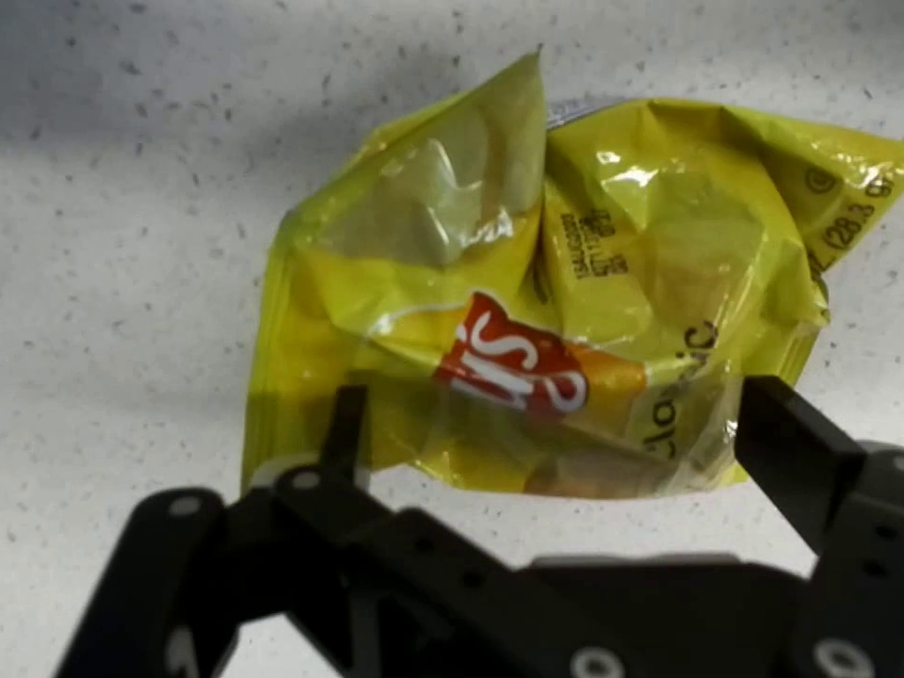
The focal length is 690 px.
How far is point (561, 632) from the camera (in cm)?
7.2
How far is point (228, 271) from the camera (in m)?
0.189
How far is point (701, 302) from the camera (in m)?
0.139
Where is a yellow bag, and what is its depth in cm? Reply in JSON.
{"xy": [551, 279], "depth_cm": 14.4}
